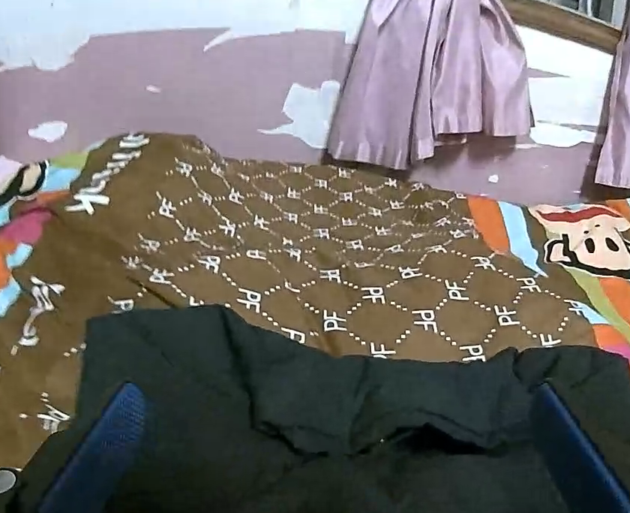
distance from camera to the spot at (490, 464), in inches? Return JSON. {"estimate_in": 11.6}
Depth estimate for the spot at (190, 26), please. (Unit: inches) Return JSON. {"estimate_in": 37.9}
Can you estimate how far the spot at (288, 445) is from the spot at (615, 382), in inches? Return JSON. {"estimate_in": 12.9}
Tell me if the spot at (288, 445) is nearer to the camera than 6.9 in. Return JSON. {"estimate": false}
